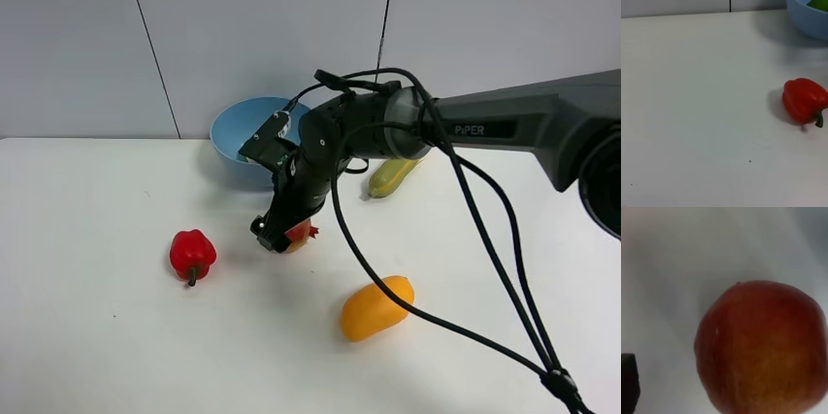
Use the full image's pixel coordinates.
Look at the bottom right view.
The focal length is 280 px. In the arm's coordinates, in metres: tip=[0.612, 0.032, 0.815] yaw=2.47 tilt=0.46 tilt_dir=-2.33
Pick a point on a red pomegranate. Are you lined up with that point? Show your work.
Red pomegranate: at (764, 345)
Where the gripper would land: (753, 374)
Offset right in the image ≈ 0.003 m
Offset up in the image ≈ 0.014 m
Image right, in the arm's axes = (cos(yaw), sin(yaw)) = (cos(2.47), sin(2.47)) = (-0.783, 0.622)
Image up, in the arm's axes = (-sin(yaw), cos(yaw)) = (-0.622, -0.783)
Move = offset right × image right + offset up × image up = 0.003 × (-0.783, 0.622) + 0.014 × (-0.622, -0.783) = (-0.011, -0.009) m
Target = tip + move = (0.612, 0.032) + (-0.011, -0.009) = (0.601, 0.023) m
Length of the move = √((-0.011)² + (-0.009)²) = 0.014 m
Lined up (within 0.02 m)? 0.014 < 0.02, so yes
